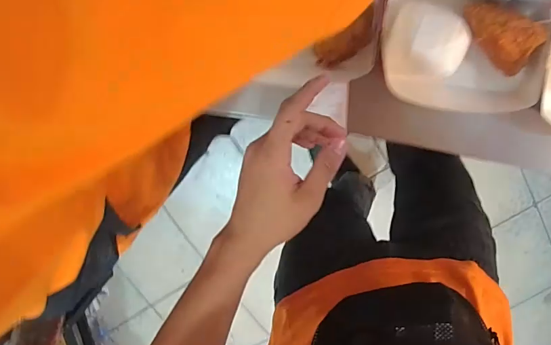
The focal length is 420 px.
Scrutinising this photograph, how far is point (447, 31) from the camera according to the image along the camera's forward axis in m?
0.395

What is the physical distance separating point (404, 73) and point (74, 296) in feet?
1.498

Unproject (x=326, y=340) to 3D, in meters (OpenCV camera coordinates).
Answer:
(0.052, 0.186, 0.437)

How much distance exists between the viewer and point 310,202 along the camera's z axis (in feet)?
1.156

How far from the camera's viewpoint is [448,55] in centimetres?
40.4

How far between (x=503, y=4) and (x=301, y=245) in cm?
49.5

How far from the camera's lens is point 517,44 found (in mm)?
379

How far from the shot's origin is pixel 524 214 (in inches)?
50.93

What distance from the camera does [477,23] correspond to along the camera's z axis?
38.5 cm

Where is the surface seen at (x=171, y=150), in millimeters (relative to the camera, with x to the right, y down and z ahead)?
(-140, -30, 547)

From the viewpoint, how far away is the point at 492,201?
131.6cm

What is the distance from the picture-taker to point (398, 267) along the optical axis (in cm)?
54.5

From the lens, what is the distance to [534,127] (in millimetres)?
433

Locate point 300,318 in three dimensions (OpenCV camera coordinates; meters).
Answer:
(0.029, 0.192, 0.532)
